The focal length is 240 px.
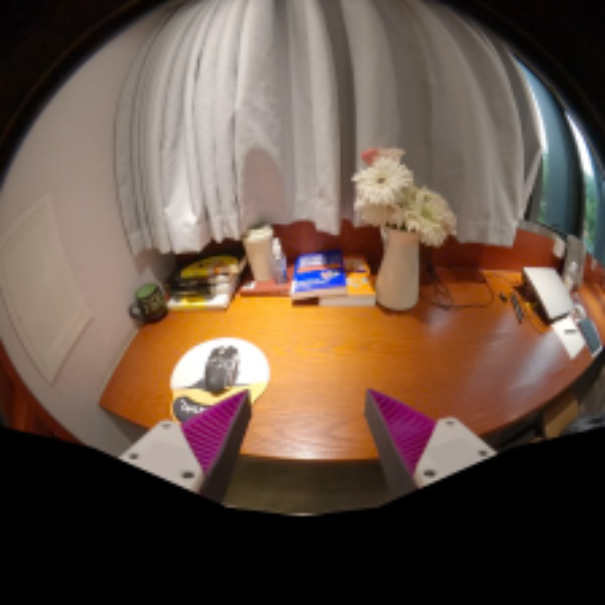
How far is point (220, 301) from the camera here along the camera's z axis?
2.113ft

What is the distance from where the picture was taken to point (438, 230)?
40.0 centimetres

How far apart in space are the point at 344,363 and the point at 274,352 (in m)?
0.156

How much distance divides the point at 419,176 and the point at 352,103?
0.294 meters

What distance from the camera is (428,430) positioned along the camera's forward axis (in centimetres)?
9.0

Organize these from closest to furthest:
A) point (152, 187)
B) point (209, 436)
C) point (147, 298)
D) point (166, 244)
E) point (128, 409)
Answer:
point (209, 436)
point (128, 409)
point (152, 187)
point (166, 244)
point (147, 298)

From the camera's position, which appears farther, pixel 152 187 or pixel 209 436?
pixel 152 187

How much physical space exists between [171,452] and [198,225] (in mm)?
531

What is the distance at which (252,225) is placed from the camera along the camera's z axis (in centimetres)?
61.4

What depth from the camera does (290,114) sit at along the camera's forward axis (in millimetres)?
494

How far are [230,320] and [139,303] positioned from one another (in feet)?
0.973

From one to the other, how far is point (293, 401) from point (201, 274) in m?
0.467

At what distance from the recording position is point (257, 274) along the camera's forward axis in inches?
27.39

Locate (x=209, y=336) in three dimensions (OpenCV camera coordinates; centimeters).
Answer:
(-24.0, 8.8, 56.9)

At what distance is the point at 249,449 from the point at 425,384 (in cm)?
35.3

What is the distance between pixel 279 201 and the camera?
0.602 metres

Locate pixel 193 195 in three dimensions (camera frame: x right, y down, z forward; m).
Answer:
(-0.260, -0.250, 0.475)

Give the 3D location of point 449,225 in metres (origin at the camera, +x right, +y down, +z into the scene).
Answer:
(0.304, -0.158, 0.403)

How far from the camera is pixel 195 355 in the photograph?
1.689 ft

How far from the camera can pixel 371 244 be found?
73.5 cm

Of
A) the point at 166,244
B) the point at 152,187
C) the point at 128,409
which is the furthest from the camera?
the point at 166,244

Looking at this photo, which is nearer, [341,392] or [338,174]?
[341,392]

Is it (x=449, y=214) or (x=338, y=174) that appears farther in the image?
(x=338, y=174)
